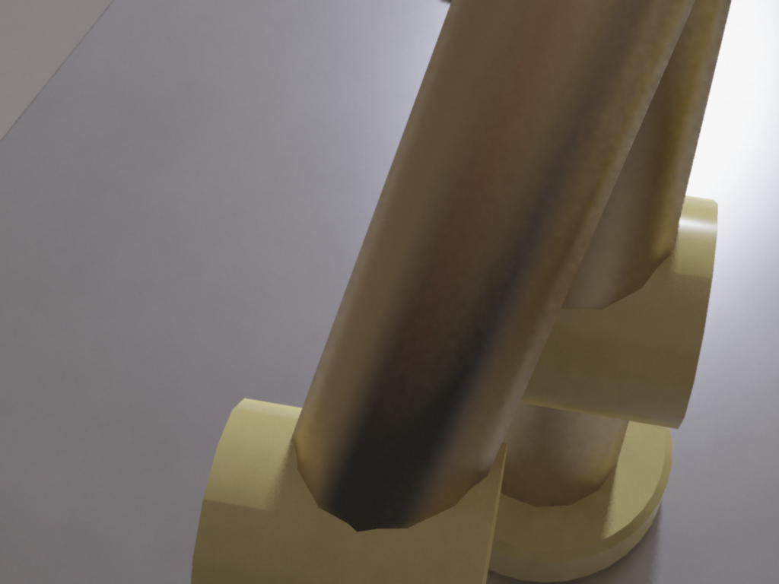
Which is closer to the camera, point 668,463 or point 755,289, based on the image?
point 668,463

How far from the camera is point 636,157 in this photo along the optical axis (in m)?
0.543

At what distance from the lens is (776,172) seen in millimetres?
884

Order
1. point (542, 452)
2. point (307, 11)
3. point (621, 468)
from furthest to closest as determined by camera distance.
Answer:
point (307, 11)
point (621, 468)
point (542, 452)

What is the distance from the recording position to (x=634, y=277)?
59.3 cm

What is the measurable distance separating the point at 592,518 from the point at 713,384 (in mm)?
117

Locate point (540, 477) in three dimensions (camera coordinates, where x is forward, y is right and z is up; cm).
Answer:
(72.1, 6.7, -8.3)

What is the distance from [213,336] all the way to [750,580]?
295 millimetres

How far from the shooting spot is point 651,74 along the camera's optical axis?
19.43 inches

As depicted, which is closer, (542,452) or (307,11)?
(542,452)

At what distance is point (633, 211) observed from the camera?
564 mm

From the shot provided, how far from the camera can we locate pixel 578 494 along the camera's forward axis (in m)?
0.744

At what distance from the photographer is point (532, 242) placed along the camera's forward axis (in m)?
0.506

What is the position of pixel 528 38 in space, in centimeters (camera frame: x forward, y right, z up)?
(47.8, 4.1, 7.5)

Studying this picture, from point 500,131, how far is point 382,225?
0.193ft

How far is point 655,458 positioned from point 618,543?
4.6 cm

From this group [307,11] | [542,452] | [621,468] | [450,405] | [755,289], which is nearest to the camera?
[450,405]

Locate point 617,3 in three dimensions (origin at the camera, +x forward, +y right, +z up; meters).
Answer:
(0.470, 0.066, 0.084)

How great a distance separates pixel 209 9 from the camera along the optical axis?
94.4 centimetres

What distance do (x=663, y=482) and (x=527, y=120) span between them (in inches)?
12.52

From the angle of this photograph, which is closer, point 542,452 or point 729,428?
point 542,452

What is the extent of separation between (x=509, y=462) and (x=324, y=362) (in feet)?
0.611

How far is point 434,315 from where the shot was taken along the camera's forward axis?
51.8 centimetres
